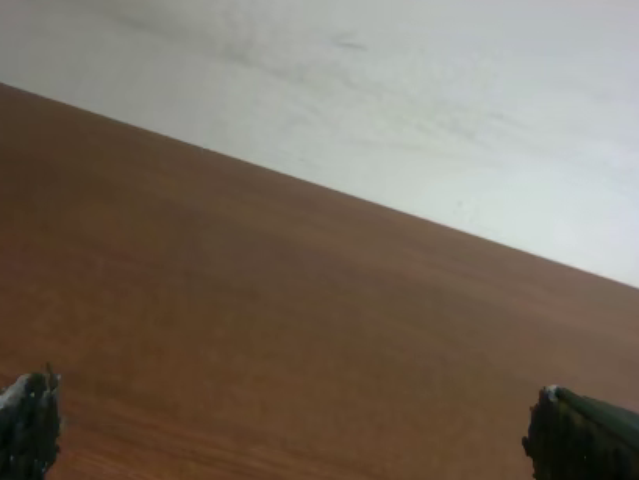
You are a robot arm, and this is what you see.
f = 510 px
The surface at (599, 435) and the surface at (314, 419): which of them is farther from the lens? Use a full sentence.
Of the surface at (599, 435) and the surface at (314, 419), the one farther from the camera is the surface at (314, 419).

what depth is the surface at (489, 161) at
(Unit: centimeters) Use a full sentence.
The depth of the surface at (489, 161) is 59.2 centimeters.

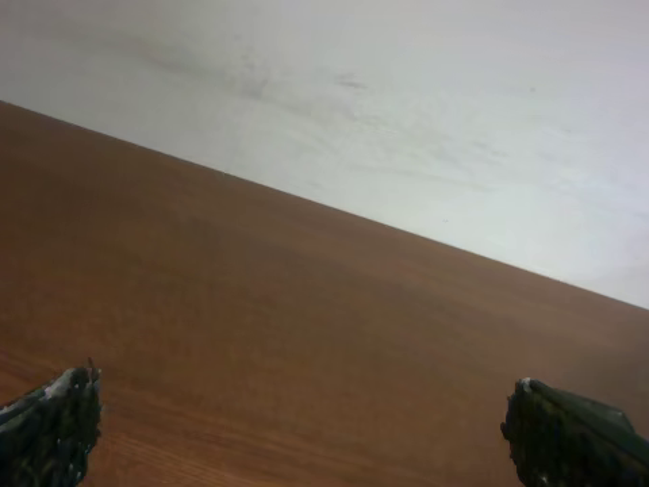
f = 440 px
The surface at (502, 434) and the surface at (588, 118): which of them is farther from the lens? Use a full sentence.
Of the surface at (502, 434) and the surface at (588, 118), the one farther from the camera is the surface at (588, 118).

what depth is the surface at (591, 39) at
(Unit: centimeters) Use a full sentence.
The depth of the surface at (591, 39) is 50.3 centimeters.

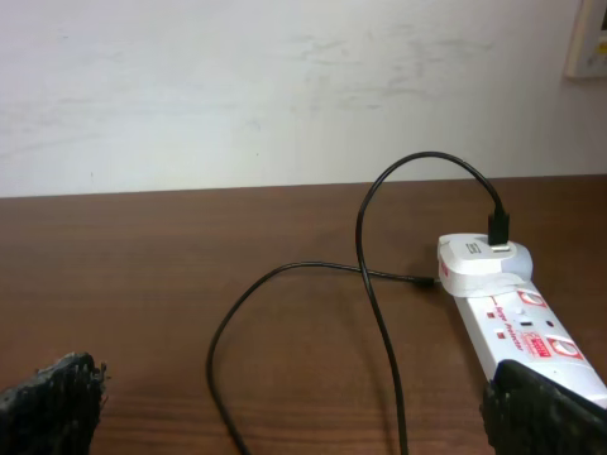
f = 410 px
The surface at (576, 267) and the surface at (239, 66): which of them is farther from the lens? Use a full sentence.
Of the surface at (576, 267) and the surface at (239, 66), the one farther from the camera is the surface at (239, 66).

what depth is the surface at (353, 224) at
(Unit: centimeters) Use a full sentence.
The depth of the surface at (353, 224) is 51.7 centimeters.

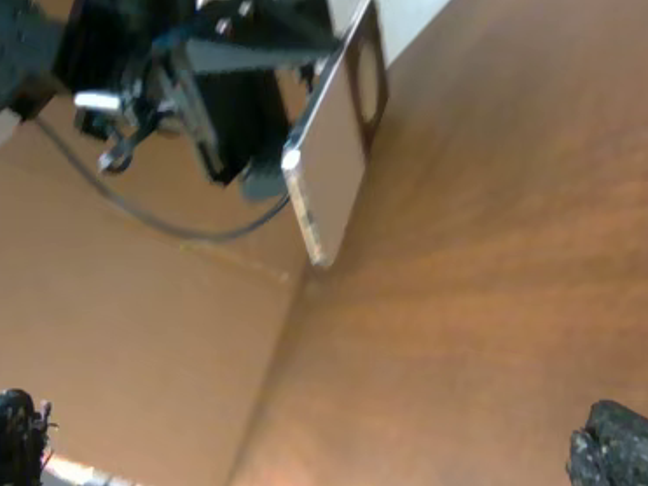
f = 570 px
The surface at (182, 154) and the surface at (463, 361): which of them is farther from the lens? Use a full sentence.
Of the surface at (182, 154) and the surface at (463, 361), the one farther from the camera is the surface at (182, 154).

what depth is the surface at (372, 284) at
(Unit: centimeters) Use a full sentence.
The depth of the surface at (372, 284) is 64.5 centimeters.

